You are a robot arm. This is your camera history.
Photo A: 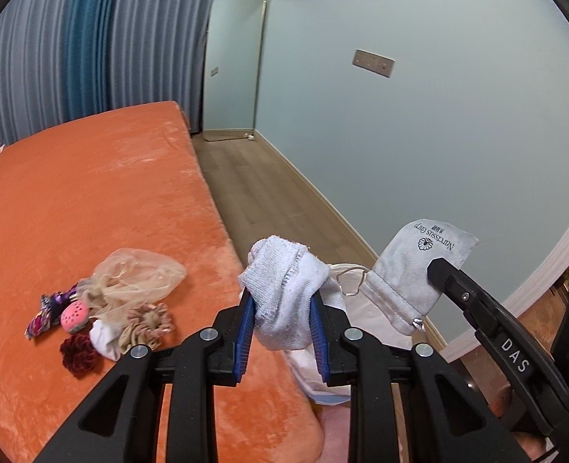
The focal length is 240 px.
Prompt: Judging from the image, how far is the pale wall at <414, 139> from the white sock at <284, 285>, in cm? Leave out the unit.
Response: 99.2

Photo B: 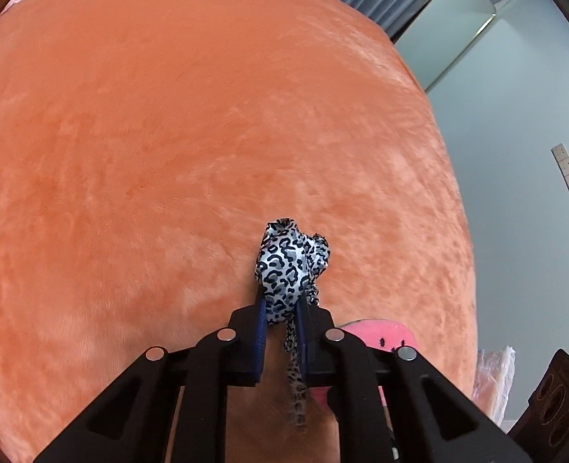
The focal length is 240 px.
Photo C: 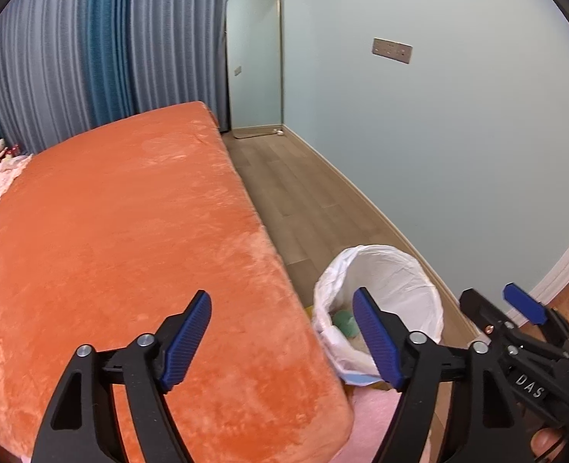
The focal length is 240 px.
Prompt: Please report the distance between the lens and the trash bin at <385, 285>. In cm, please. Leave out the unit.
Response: 48.8

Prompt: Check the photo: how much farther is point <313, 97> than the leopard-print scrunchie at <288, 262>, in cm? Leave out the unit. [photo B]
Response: 11.9

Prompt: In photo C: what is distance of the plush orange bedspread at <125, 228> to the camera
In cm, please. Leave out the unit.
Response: 49.2

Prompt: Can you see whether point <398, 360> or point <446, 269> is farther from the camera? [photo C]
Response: point <446, 269>

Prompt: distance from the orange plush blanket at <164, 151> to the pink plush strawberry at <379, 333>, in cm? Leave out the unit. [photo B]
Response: 18.2

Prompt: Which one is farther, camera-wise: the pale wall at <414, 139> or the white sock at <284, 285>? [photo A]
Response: pale wall

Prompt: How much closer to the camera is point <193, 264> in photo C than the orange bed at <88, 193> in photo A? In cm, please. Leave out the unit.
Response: 7.4

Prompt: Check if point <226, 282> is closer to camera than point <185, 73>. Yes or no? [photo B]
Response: Yes

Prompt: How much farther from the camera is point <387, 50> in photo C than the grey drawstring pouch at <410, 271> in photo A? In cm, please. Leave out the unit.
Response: 64.5

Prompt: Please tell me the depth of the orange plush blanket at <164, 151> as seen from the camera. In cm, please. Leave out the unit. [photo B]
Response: 14.0

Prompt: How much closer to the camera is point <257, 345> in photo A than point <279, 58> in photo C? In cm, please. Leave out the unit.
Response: 135.9

